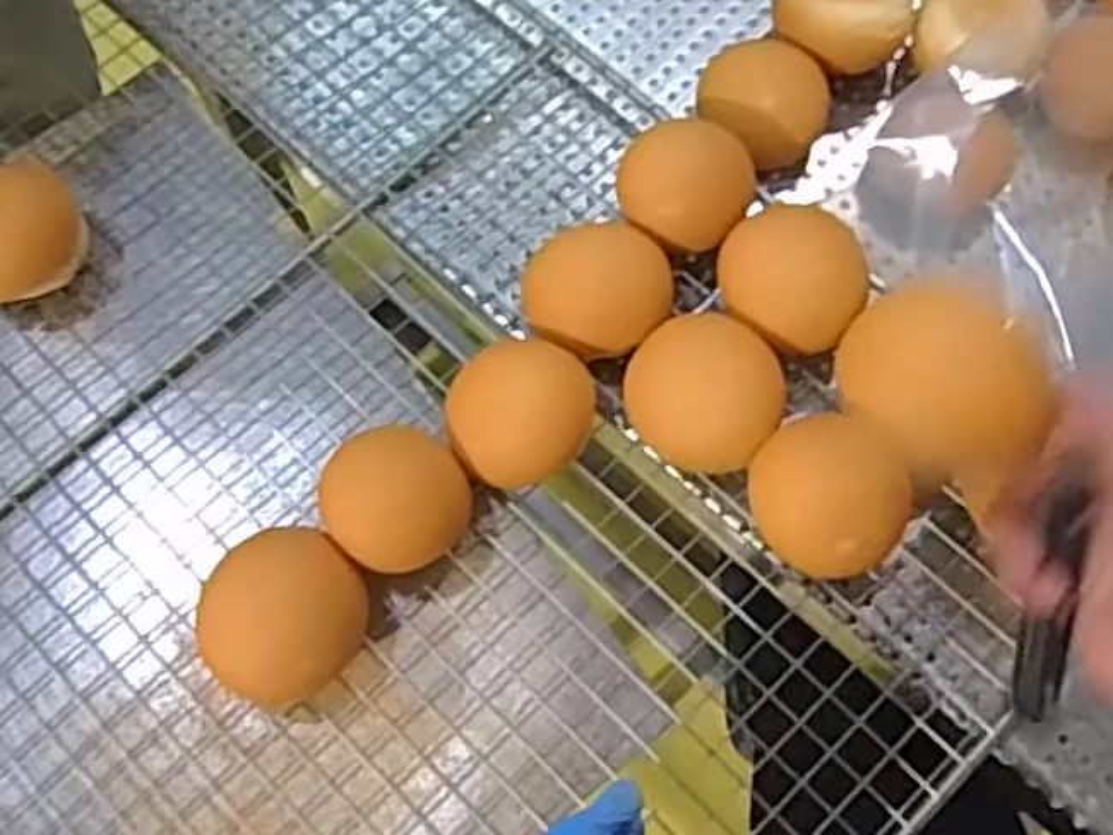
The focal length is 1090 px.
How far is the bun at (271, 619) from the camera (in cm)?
54.7
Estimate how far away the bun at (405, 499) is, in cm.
56.5
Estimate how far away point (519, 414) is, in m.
0.55
